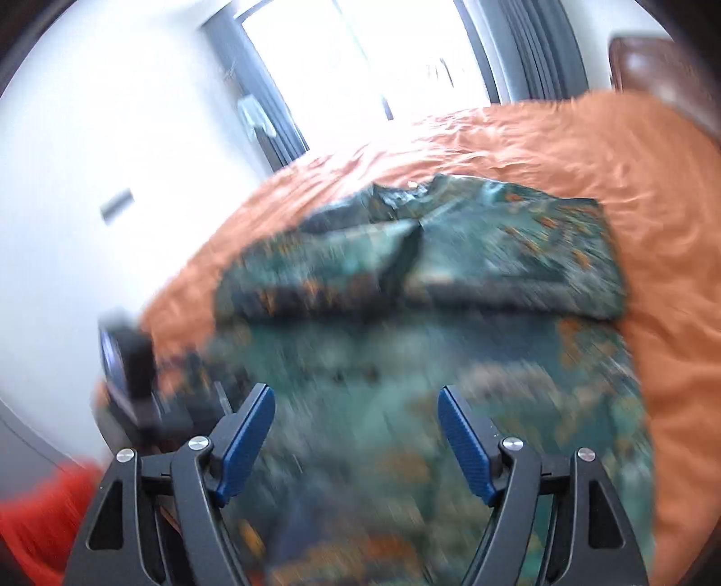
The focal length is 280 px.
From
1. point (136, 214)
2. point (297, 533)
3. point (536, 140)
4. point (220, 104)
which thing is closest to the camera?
point (297, 533)

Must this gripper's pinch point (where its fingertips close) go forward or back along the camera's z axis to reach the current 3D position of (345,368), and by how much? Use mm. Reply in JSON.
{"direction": "forward", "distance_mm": 118}

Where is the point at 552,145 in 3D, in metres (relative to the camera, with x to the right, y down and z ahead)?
(0.506, -0.413, 0.470)

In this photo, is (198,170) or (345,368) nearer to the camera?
(345,368)

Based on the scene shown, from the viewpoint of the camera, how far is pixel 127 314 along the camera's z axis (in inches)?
49.72

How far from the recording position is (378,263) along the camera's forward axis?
287mm

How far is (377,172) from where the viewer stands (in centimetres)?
64.2

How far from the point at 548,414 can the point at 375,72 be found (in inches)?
107.93

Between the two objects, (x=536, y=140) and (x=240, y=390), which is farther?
(x=536, y=140)

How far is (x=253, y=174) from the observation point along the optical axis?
2.207m

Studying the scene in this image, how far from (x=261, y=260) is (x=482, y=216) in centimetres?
35.3

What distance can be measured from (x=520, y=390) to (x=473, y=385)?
41 mm

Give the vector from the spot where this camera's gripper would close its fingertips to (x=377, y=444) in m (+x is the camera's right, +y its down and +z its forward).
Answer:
(0.016, 0.068, 0.061)

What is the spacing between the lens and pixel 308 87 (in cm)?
198.4

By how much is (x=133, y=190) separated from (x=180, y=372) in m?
1.713

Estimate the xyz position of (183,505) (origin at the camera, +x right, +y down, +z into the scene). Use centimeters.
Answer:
(-4.0, 4.6, 4.2)

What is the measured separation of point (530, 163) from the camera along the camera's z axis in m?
0.432

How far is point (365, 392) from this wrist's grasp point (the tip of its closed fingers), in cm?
10.3

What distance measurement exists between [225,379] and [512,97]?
7.953 ft

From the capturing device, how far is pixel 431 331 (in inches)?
9.90

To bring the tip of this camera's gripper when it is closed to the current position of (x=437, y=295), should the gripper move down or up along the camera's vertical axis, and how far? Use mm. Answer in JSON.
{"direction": "up", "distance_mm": 48}

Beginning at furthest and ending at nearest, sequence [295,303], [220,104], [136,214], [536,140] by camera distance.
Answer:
[220,104], [136,214], [536,140], [295,303]

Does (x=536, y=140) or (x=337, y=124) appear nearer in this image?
(x=536, y=140)

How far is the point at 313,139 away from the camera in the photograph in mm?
2435

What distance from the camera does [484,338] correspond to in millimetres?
228

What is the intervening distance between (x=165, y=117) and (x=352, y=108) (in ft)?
5.512

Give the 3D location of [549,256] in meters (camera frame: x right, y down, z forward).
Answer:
(0.191, -0.050, 0.216)
